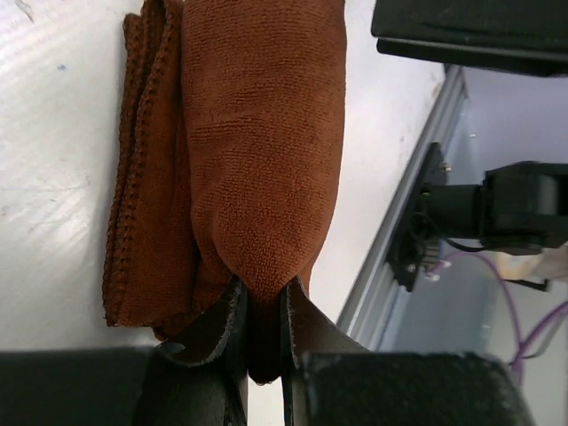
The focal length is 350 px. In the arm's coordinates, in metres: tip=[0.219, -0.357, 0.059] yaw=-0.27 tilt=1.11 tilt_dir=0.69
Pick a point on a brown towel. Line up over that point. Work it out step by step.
Brown towel: pixel (261, 64)
Where the gripper would land: (200, 261)
Gap right in the image ≈ -0.020 m (measured in the arm's xy plane; from this camera angle, the point appears right of the landing spot)
Gap up in the image ≈ 0.079 m
Image right, in the arm's axes = (cos(yaw), sin(yaw)) = (cos(-0.27), sin(-0.27)) = (0.964, -0.267)
Image up, in the arm's axes = (-sin(yaw), cos(yaw)) = (0.267, 0.964)
Move = gap right × image right + gap up × image up = -0.020 × (0.964, -0.267) + 0.079 × (0.267, 0.964) = (0.002, 0.081) m
Goal = tip + move = (0.219, -0.357) + (0.002, 0.081) = (0.221, -0.276) m
Length of the move = √(0.002² + 0.081²) = 0.081 m
Lined up to begin with (within 0.02 m)? 0.081 ≥ 0.02, so no
